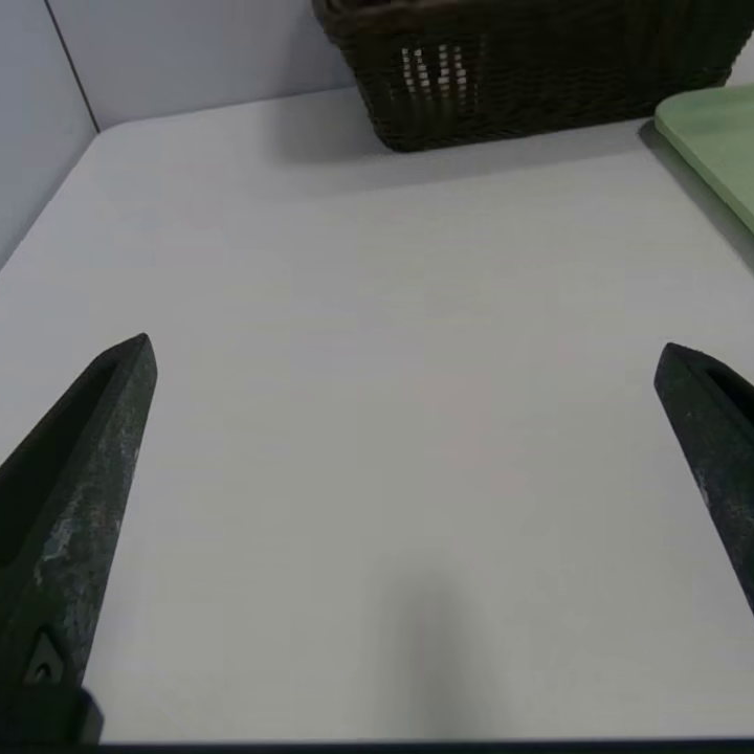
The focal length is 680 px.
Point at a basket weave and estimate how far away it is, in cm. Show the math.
Pixel: (475, 69)
Edge pixels: (355, 75), (728, 75)
Size in the image = 728 - 355 = 373 px
Actual size ≈ 24.4 cm
Distance from the camera = focal length * actual size / size in the image = 680 * 24.4 / 373 = 44.5 cm
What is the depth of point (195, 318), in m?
0.35
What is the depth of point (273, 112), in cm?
57.6
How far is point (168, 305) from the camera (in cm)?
36.7
